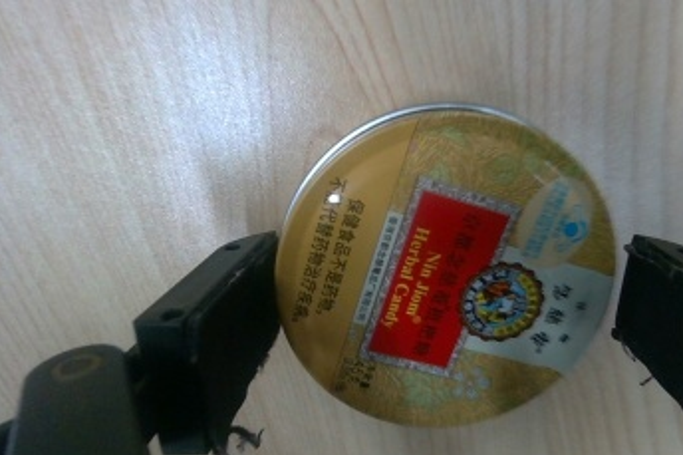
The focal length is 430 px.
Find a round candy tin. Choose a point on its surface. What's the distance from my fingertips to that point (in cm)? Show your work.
Where the fingertips would meet: at (440, 263), depth ≈ 11.2 cm
Round candy tin: at (445, 265), depth ≈ 8.7 cm
Ahead = object depth - fingertip depth = 8.7 - 11.2 = -2.5 cm
Right of the fingertips ≈ -0.1 cm
Down from the fingertips ≈ -0.1 cm
Straight-line distance = sqrt(ahead^2 + right^2 + down^2) = sqrt((-2.5)^2 + (-0.1)^2 + (-0.1)^2) = 2.5 cm
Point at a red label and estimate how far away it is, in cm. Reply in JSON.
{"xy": [455, 233], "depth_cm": 8.5}
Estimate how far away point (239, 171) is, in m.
0.10
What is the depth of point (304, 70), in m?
0.09
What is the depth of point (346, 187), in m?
0.07
